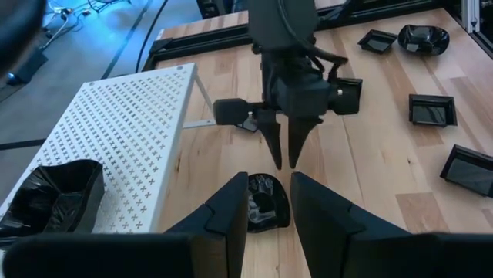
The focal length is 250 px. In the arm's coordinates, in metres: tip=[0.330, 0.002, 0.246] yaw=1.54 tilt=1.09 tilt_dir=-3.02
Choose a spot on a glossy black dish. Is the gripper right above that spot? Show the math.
Glossy black dish: at (467, 168)
Where the gripper would land: below the picture
Gap right in the picture ≈ 0.226 m
Gap up in the picture ≈ 0.137 m
Picture right, in the arm's axes = (cos(yaw), sin(yaw)) = (cos(1.54), sin(1.54)) = (0.031, 1.000)
Picture up, in the arm's axes = (-sin(yaw), cos(yaw)) = (-1.000, 0.031)
Move = gap right · picture right + gap up · picture up = 0.226 · (0.031, 1.000) + 0.137 · (-1.000, 0.031) = (-0.130, 0.230) m
Target = tip + move = (0.330, 0.002) + (-0.130, 0.230) = (0.200, 0.232) m
Length of the move = √((-0.130)² + 0.230²) = 0.264 m
Lined up (within 0.02 m)? 0.264 ≥ 0.02, so no
